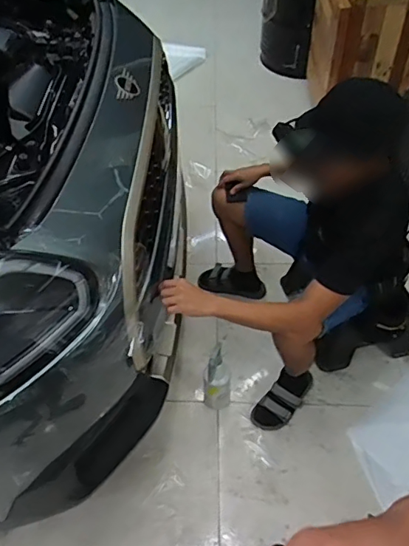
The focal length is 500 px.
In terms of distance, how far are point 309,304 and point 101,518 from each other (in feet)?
2.84

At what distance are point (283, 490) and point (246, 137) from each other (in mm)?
1752

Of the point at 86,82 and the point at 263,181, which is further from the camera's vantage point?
the point at 263,181

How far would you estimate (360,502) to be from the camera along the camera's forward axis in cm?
140.7

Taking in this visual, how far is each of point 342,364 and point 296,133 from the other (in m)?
0.89

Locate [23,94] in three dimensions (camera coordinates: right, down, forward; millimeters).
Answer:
(-446, -440, 1192)

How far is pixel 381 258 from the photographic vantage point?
4.526 ft

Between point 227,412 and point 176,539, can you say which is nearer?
point 176,539

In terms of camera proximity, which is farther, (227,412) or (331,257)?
(227,412)

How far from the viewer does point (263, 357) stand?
1795 millimetres

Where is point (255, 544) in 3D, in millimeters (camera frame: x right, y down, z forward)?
(130, 714, 1374)

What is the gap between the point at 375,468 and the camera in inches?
57.42

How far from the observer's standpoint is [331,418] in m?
1.59

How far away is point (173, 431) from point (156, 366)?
32.1 cm

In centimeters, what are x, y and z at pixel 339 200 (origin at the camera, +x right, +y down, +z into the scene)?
(34.0, -18.5, 130.5)

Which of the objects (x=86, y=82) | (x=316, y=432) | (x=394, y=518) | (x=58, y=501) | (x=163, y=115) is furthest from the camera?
(x=316, y=432)

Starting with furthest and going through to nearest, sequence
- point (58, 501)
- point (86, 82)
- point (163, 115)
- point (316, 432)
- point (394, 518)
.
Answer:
point (316, 432) → point (163, 115) → point (86, 82) → point (58, 501) → point (394, 518)

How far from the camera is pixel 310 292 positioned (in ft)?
3.77

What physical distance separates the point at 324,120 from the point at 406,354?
929 mm

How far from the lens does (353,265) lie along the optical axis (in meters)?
1.39

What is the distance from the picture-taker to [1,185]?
107.3 cm

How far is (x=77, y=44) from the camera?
5.079ft

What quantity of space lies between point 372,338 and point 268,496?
0.55 m
